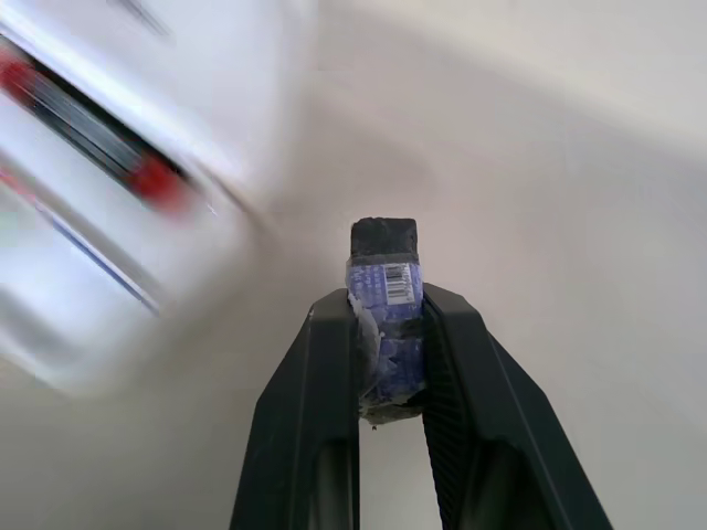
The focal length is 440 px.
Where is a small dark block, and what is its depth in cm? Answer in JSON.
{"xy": [383, 325], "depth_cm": 8.3}
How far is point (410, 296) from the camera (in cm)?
8.5
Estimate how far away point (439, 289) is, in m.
0.09
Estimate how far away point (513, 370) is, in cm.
6.6
